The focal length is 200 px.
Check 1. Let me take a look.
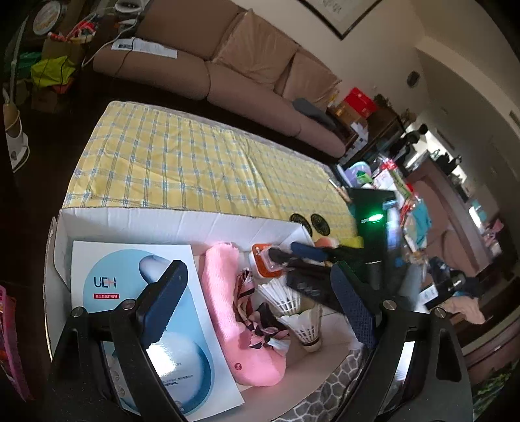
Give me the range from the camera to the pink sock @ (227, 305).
Approximately 18.9 cm.
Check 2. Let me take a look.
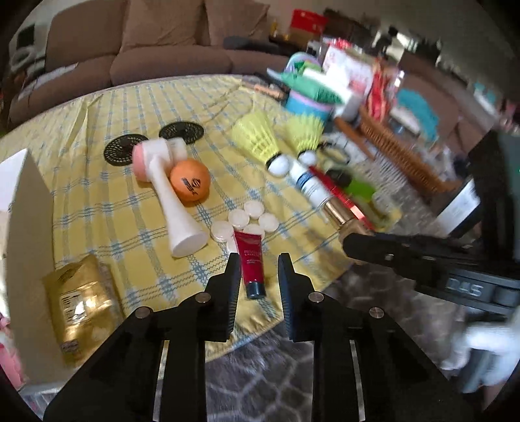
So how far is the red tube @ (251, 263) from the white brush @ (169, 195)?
8.7 cm
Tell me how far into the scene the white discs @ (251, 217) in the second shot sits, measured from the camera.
Depth: 18.8 cm.
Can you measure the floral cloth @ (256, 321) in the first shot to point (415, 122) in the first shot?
Close to 423.0 cm.
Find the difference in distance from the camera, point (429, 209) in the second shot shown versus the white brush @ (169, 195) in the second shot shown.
16.7 cm, approximately.
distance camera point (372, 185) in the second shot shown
29.3 cm, roughly.
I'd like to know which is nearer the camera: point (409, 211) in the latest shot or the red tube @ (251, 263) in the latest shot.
It's the red tube @ (251, 263) in the latest shot.
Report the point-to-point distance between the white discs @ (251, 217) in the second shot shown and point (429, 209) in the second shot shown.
40.9 cm
